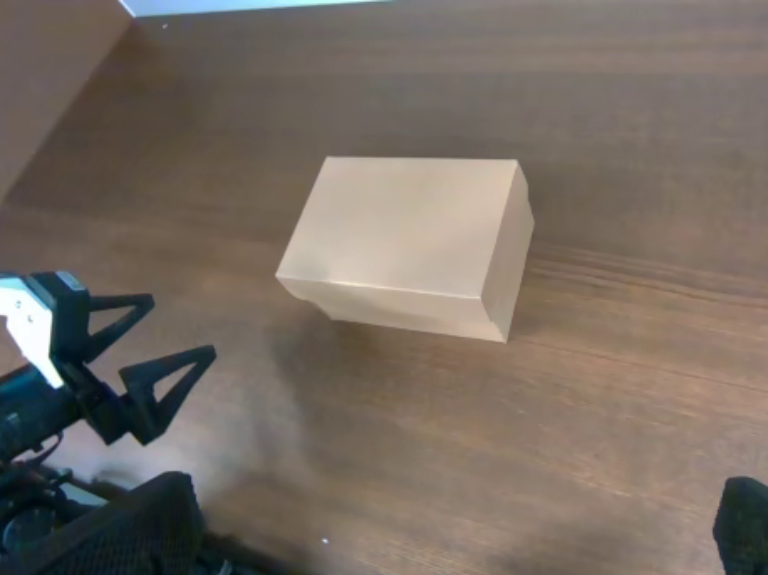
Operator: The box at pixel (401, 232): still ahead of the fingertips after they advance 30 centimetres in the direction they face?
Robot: Yep
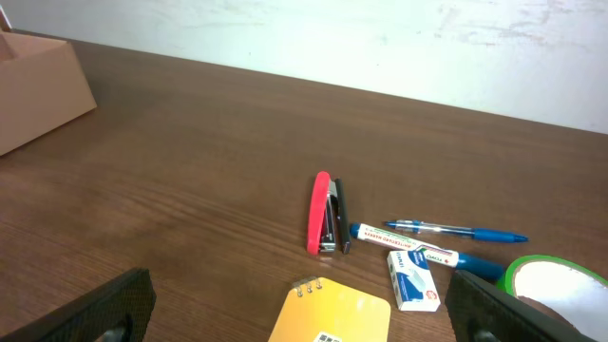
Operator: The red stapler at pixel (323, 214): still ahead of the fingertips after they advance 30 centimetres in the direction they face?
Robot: Nope
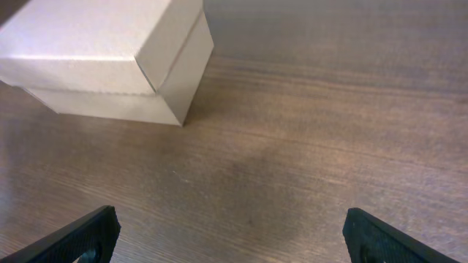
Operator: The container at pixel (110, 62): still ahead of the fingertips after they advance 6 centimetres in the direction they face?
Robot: Yep
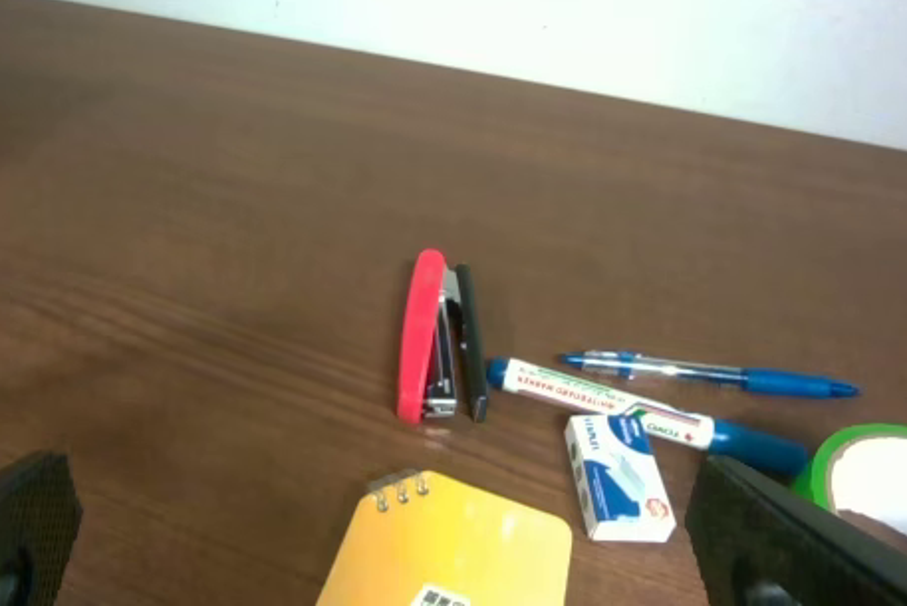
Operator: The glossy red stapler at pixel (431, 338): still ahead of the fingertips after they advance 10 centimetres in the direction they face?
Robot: Yep
